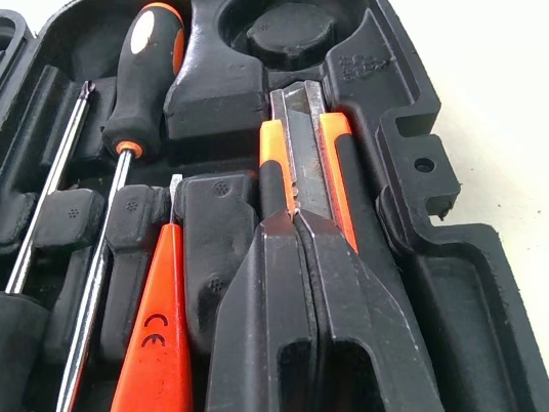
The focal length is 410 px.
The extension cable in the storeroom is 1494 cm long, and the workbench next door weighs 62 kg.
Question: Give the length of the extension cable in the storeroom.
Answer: The extension cable in the storeroom is 1494 cm long.

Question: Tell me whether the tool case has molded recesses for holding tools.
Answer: Yes, the case has molded recesses that hold the tools.

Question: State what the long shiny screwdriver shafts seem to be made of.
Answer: Metal, probably steel.

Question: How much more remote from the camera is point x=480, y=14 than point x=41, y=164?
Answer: about 1.7 inches

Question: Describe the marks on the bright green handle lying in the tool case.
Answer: The handle is orange, with dark curved marks.

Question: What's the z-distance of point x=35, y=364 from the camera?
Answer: about 3.8 inches

